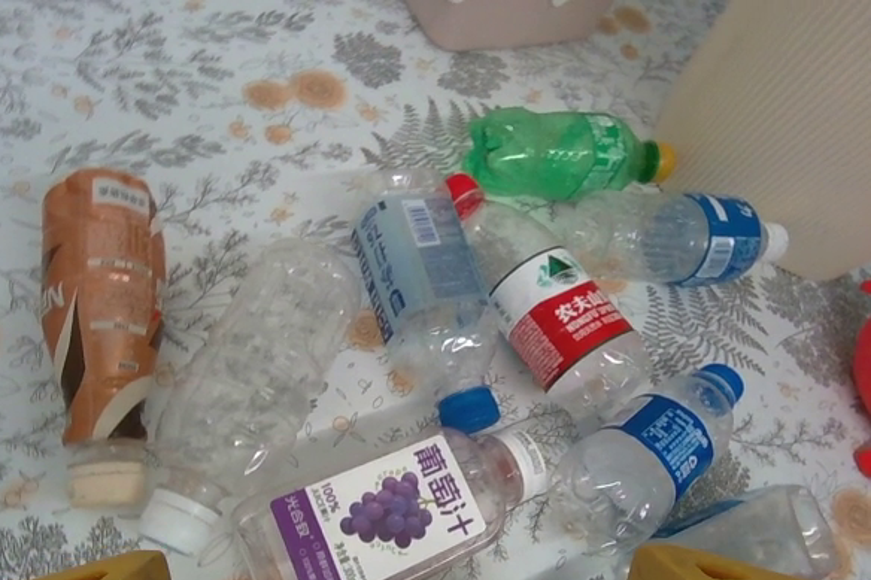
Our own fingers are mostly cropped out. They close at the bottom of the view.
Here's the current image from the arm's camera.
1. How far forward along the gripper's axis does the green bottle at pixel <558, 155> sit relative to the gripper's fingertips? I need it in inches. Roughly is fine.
Approx. 14 in.
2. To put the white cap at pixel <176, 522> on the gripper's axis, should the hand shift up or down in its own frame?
Down.
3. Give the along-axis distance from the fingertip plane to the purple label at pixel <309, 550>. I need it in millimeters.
Approx. 130 mm.
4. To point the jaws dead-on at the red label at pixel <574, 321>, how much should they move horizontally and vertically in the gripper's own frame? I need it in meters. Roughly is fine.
0.10 m to the right, then 0.05 m down.
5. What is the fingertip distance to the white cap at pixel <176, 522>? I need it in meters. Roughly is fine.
Approx. 0.19 m.
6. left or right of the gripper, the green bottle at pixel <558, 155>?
Right.
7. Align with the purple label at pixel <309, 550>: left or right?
Left.
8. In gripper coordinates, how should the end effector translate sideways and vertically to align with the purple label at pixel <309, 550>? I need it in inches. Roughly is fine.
1 in to the left, then 5 in down.
